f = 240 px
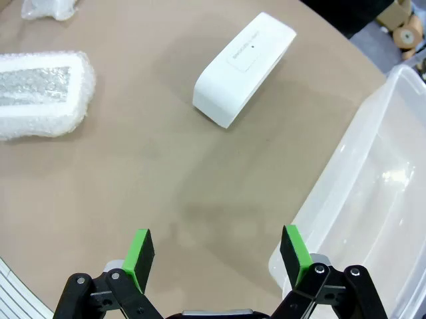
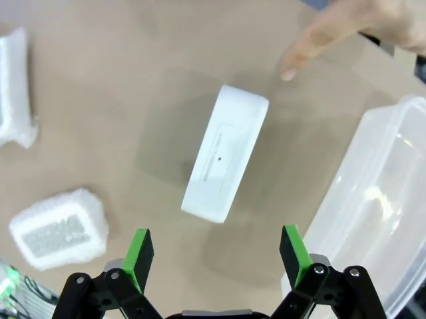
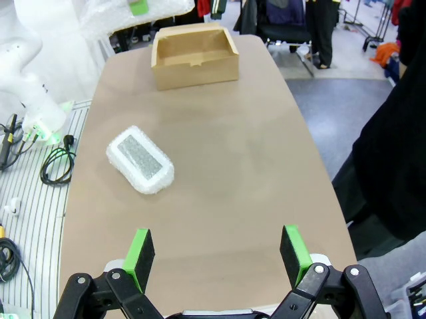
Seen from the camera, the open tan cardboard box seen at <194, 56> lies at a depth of 0.77 m.
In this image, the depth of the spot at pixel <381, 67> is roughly 2.27 m.
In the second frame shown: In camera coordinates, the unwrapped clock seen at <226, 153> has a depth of 0.22 m.
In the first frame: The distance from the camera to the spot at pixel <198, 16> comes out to 0.30 m.
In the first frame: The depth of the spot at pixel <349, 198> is 0.29 m.
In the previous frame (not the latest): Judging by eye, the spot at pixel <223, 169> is 0.23 m from the camera.
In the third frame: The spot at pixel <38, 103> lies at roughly 0.68 m from the camera.
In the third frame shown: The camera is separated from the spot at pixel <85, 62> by 1.64 m.
